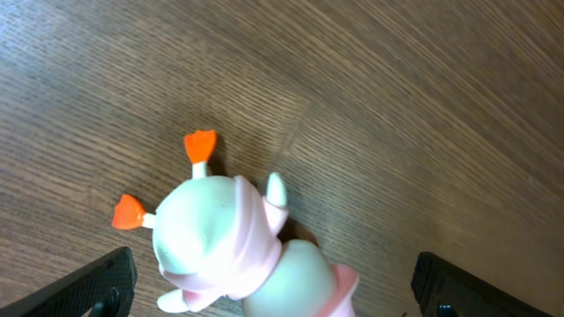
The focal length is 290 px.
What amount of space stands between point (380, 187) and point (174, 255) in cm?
12.6

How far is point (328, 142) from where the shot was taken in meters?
0.165

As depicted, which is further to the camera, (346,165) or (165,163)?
(346,165)

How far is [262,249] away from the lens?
0.123 metres

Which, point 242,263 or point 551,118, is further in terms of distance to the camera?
point 551,118

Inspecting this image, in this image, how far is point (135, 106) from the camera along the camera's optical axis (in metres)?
0.135

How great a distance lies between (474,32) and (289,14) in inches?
4.95

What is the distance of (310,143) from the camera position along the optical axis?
0.532 feet

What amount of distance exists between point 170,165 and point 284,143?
2.37 inches

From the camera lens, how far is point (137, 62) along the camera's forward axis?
13.3 centimetres

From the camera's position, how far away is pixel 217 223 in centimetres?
11.1

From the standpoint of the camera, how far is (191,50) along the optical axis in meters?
0.139

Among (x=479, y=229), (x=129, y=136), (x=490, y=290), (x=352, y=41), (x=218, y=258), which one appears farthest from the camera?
(x=479, y=229)

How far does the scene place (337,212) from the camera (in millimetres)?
173

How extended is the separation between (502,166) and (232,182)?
0.200m

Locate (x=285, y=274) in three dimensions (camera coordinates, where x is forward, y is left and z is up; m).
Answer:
(0.128, -0.003, -0.052)

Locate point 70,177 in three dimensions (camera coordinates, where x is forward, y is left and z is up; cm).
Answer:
(13.2, 9.7, -0.9)
